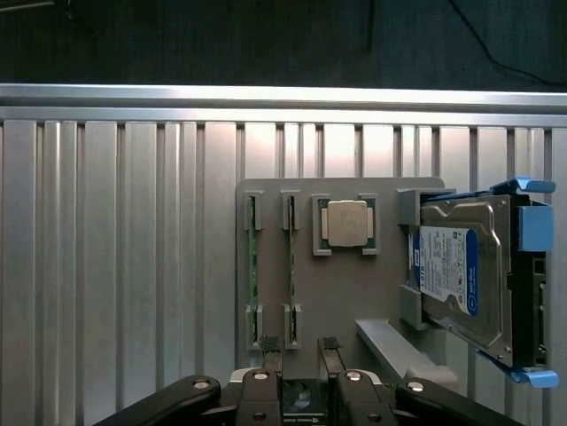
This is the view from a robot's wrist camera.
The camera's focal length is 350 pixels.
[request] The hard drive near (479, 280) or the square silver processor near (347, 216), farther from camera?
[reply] the square silver processor
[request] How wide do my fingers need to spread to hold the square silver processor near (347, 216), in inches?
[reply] about 1.5 in
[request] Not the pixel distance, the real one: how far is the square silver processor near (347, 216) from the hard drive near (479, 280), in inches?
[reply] about 5.2 in
